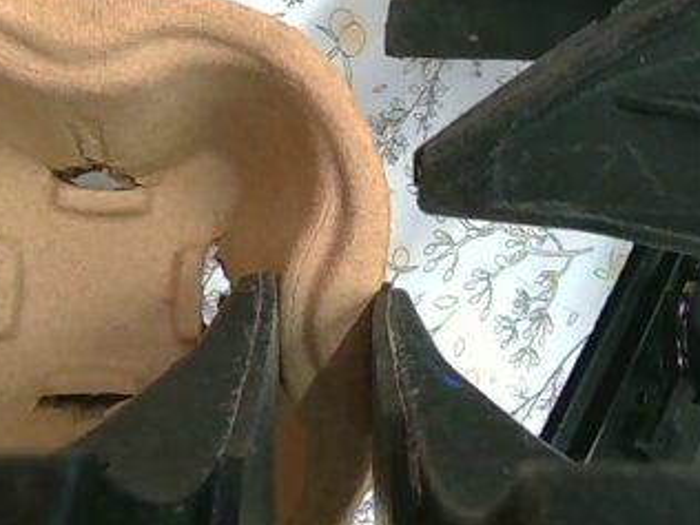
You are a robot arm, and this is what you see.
Estimate how far the spot at 167,87 lies from the spot at 521,240 in the physical scene. In m, please. Number only.
0.197
Need to know the nearer one: the spot at 204,421 or the spot at 204,32.
spot at 204,421
What is the direct line distance between the spot at 269,280 and the spot at 291,315? In m, please. Number only.
0.008
What's the camera's distance to the spot at 282,54? In m, please. Number only.
0.137
What's the 3D distance the spot at 282,54 to the spot at 204,421? In m, please. Number only.
0.070
